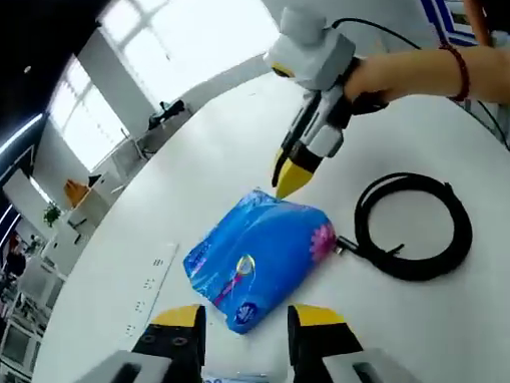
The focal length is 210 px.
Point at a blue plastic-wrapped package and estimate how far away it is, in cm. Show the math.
Position in the image: (266, 246)
Edge pixels: (211, 301), (305, 205)
Span in pixels = √((305 − 211)² + (301 − 205)²) = 134 px
Actual span ≈ 12.3 cm
Depth = focal length × actual span ÷ span in pixels = 210 × 12.3 ÷ 134 = 19.3 cm
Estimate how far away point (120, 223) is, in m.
0.577
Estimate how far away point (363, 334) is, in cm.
13.1
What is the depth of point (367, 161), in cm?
26.3
